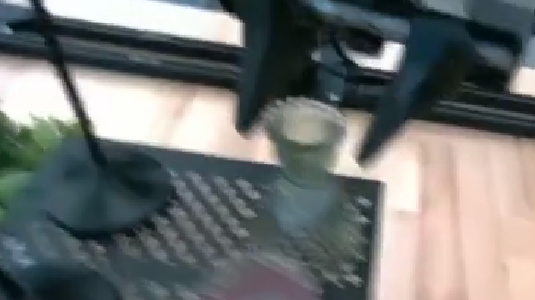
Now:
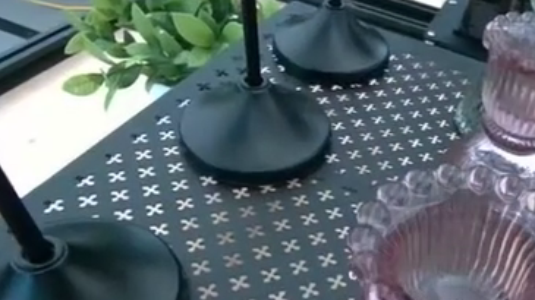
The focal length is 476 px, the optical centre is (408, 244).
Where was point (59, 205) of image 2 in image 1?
out of view
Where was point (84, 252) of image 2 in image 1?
out of view
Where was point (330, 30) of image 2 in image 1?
[102, 192]
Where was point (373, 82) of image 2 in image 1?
[159, 221]
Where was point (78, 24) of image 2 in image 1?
out of view
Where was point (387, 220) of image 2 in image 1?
moved
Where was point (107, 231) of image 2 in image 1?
out of view
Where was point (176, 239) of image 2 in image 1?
out of view
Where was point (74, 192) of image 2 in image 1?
out of view
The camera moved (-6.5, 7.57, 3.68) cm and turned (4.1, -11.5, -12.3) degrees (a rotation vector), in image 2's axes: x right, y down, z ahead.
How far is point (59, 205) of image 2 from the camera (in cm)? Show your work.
Same point in image 1: out of view, so can't triangulate
Depth ~ 18.2 cm
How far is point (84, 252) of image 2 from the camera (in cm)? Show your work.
Same point in image 1: out of view, so can't triangulate
Depth ~ 14.4 cm
